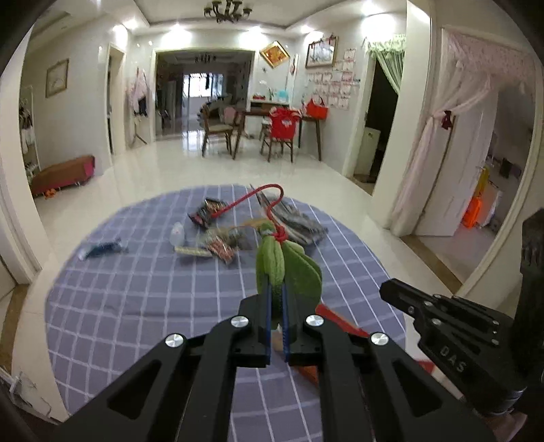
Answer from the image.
<question>What's the camera's distance to the desk at [136, 299]?</question>
<answer>0.22 meters</answer>
<question>When you look at this picture and think about how far things are from the camera, which would you say is nearer, the spot at pixel [160, 348] or the spot at pixel [370, 187]?</question>
<answer>the spot at pixel [160, 348]</answer>
<question>For this image, determine the depth of the spot at pixel [379, 245].</question>
<answer>1.56 meters</answer>
